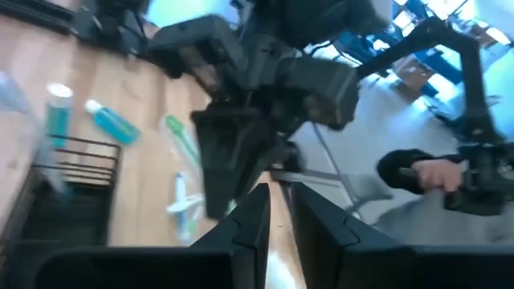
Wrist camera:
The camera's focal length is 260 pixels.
Would you say the white cap @ (93, 107) is left or right of the gripper? Reply in plain English. The white cap @ (93, 107) is positioned to the gripper's left.
How far away from the viewer does the white cap @ (93, 107) sit? Give it in centimeters. Round it. Reply in plain English. Seen from the camera, the white cap @ (93, 107) lies at a depth of 41 centimeters.
